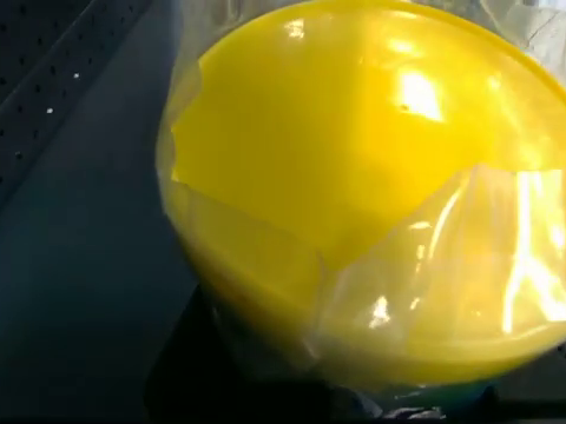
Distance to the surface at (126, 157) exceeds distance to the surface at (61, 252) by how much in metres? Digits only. 0.055
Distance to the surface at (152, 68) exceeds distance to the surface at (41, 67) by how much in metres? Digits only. 0.080
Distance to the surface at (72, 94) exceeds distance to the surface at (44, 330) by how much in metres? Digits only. 0.121
